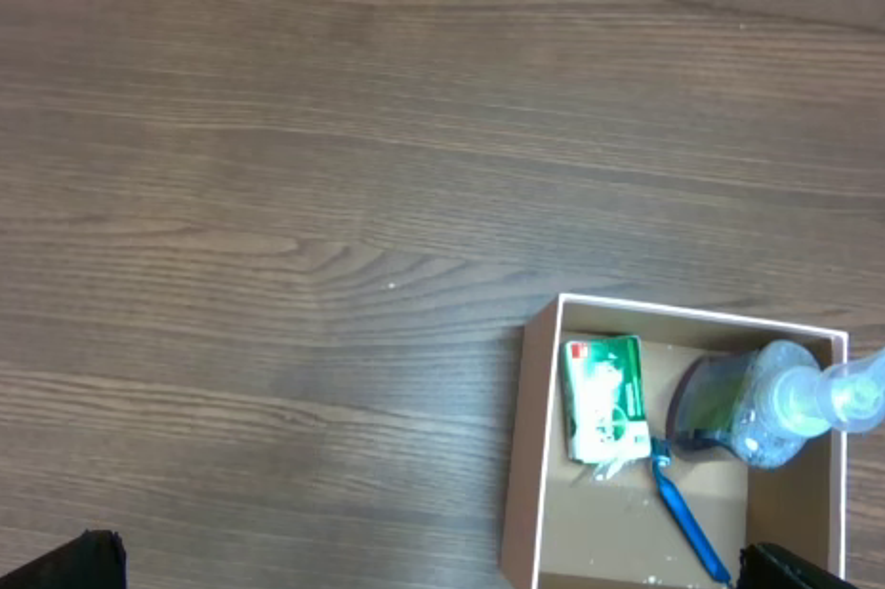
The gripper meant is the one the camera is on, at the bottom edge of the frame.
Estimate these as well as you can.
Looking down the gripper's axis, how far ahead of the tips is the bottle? Roughly 242 mm.
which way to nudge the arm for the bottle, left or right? Pretty sure it's right.
